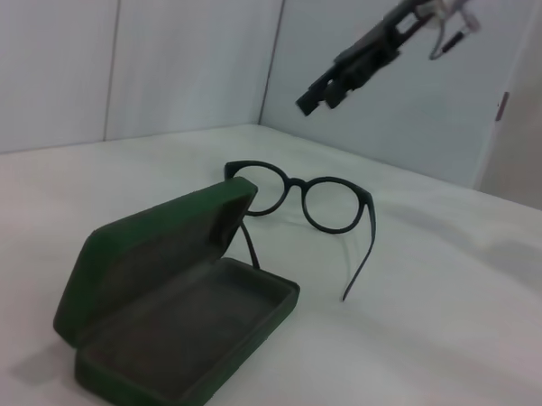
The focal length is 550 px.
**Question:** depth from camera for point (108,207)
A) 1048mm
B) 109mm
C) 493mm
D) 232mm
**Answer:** C

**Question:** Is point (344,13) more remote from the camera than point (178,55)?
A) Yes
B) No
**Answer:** A

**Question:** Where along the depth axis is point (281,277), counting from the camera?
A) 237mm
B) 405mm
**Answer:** B

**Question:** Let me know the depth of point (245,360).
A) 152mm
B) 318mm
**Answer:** B

